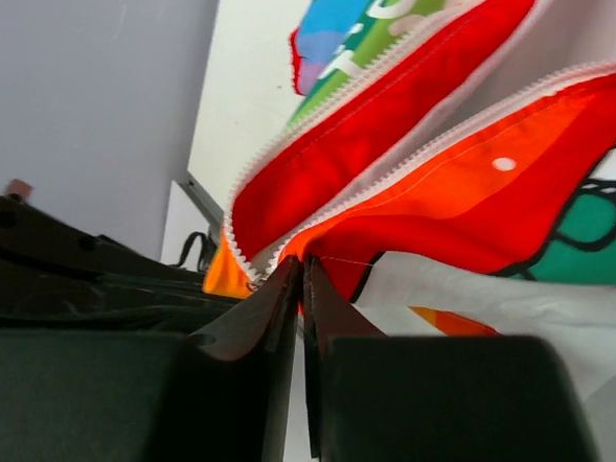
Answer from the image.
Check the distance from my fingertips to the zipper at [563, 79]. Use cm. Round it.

The zipper at [563, 79] is 18 cm away.

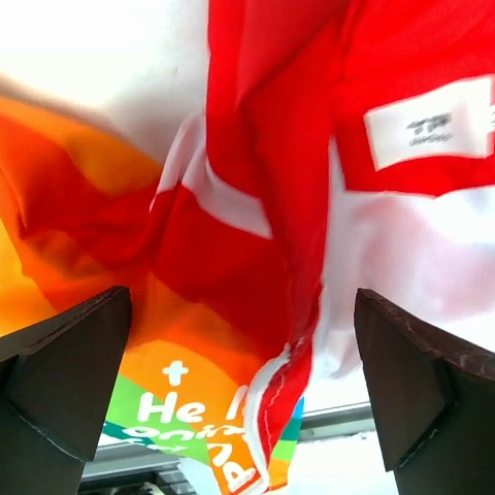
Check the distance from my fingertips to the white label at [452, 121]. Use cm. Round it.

The white label at [452, 121] is 11 cm away.

